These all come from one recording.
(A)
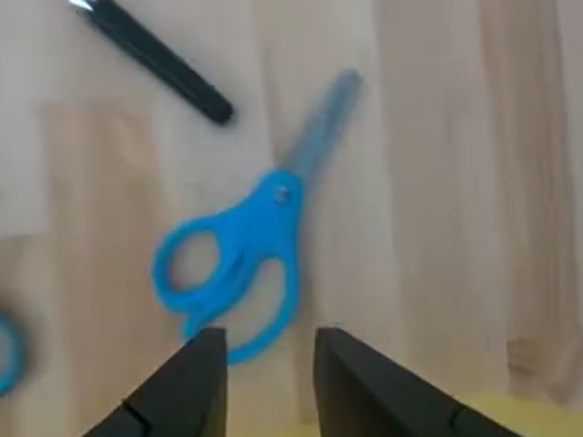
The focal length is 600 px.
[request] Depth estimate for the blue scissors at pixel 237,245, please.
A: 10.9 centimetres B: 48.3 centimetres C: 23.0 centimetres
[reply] C: 23.0 centimetres
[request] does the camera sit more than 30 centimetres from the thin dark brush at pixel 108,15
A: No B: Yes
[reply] A: No
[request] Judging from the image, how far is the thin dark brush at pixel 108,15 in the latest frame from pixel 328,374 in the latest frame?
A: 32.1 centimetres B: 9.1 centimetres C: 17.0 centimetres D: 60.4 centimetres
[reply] C: 17.0 centimetres
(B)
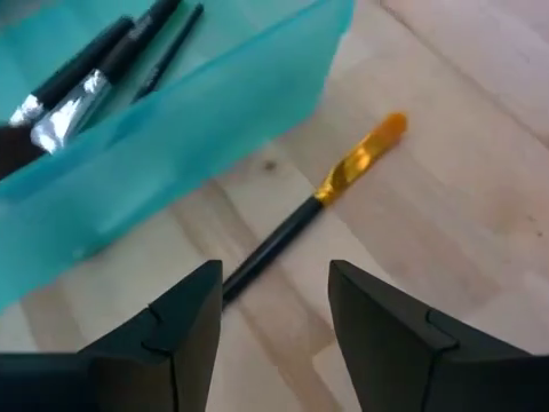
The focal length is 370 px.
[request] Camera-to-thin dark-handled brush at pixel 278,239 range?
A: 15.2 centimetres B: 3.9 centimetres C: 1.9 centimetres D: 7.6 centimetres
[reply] A: 15.2 centimetres
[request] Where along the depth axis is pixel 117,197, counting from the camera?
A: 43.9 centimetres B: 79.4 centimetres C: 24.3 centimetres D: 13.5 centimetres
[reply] D: 13.5 centimetres
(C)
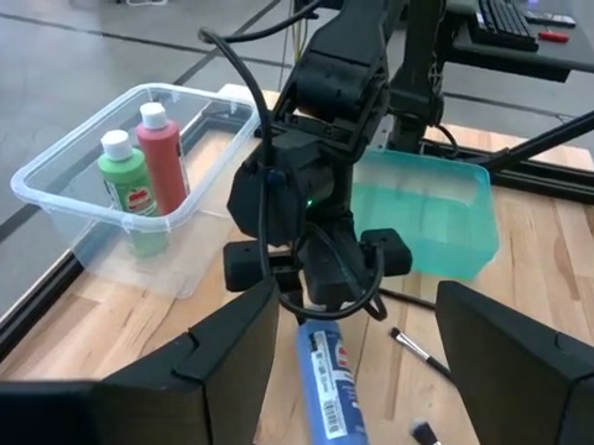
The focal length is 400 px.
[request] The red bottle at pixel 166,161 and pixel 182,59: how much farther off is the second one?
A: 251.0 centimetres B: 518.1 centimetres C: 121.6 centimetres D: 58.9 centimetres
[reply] A: 251.0 centimetres
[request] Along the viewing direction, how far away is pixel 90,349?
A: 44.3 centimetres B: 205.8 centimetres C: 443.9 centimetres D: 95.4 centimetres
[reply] A: 44.3 centimetres
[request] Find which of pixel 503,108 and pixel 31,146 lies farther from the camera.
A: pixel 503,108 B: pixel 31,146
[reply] A: pixel 503,108
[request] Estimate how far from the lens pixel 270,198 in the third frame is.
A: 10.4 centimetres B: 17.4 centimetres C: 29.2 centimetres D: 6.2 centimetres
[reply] C: 29.2 centimetres
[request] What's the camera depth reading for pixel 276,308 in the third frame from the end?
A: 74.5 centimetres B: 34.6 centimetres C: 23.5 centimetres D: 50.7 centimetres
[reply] C: 23.5 centimetres
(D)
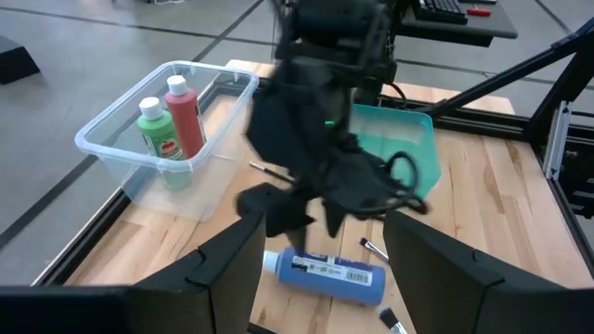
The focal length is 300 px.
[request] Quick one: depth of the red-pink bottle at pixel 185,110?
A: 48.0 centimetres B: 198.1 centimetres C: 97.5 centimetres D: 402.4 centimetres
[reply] A: 48.0 centimetres
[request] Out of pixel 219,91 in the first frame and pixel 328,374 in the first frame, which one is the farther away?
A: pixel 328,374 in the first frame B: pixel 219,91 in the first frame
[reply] B: pixel 219,91 in the first frame
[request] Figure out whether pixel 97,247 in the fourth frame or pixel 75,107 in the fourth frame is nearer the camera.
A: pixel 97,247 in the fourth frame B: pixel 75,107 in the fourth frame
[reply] A: pixel 97,247 in the fourth frame
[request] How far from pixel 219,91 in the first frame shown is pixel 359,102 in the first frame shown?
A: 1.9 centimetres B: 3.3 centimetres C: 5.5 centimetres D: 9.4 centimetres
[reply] C: 5.5 centimetres
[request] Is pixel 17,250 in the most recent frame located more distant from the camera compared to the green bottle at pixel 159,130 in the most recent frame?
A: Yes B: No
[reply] A: Yes
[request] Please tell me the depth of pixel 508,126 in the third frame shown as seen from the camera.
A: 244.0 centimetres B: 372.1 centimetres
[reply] A: 244.0 centimetres
